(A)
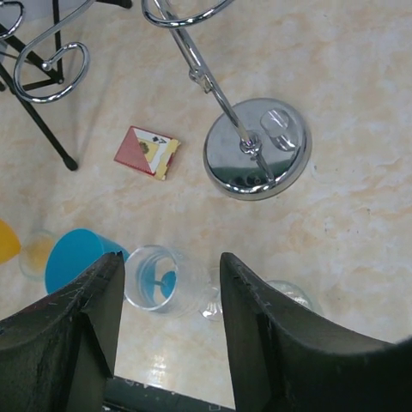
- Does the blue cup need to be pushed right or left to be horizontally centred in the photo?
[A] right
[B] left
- A
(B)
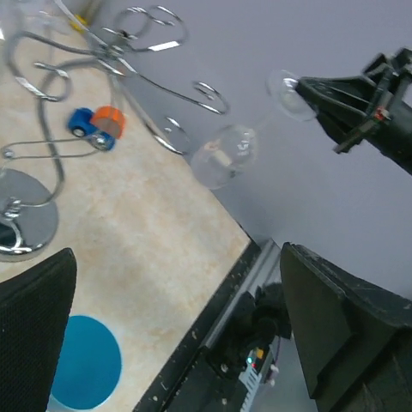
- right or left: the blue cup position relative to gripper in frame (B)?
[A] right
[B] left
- B
